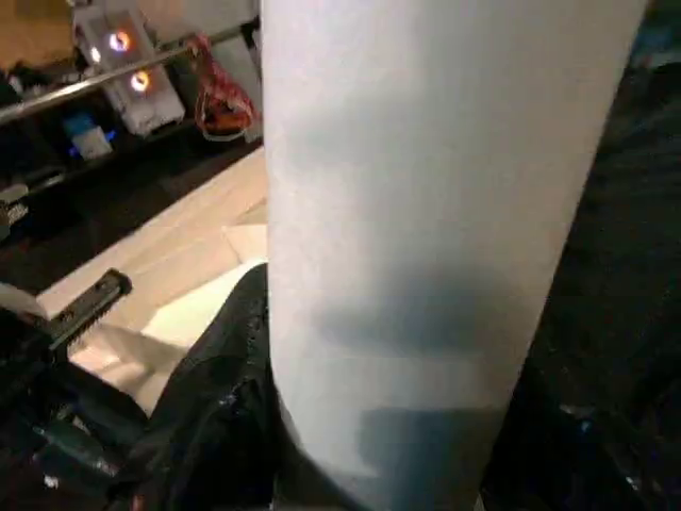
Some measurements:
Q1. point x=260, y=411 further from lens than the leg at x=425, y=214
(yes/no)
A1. yes

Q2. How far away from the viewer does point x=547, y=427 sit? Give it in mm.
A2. I'd estimate 65 millimetres.

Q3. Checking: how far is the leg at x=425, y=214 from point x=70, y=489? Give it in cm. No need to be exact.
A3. Roughly 21 centimetres.

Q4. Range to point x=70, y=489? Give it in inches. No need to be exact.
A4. About 7 inches from the camera.

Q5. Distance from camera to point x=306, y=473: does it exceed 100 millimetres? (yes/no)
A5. no

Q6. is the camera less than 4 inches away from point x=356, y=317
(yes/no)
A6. yes

